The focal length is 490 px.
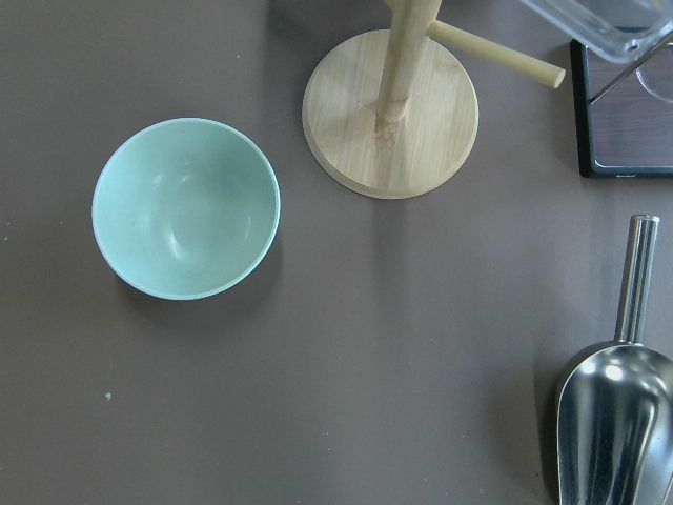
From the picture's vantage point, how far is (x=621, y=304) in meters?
0.36

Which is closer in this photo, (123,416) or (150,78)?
(123,416)

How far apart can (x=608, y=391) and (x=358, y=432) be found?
193mm

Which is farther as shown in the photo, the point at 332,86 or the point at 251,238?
the point at 332,86

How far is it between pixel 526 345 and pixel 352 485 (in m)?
0.18

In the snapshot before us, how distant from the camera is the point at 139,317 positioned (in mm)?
393

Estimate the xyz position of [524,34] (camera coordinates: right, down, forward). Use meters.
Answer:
(0.167, -0.195, 0.436)

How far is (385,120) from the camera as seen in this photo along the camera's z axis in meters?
0.40

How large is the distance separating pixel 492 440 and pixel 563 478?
2.12 inches

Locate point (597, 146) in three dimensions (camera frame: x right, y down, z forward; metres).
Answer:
(0.221, -0.088, 0.413)

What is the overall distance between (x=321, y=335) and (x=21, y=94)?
334 millimetres

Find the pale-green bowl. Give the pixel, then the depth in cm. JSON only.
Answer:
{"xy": [186, 207], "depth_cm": 39.5}

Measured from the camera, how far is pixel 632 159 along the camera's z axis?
0.41m

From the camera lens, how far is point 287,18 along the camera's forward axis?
0.43 m

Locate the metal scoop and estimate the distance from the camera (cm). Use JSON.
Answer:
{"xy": [614, 421], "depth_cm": 36.4}

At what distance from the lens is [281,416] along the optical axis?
0.38 meters

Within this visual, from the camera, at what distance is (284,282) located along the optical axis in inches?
15.72

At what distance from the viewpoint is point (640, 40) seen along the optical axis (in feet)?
0.58

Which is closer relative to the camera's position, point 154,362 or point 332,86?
point 154,362
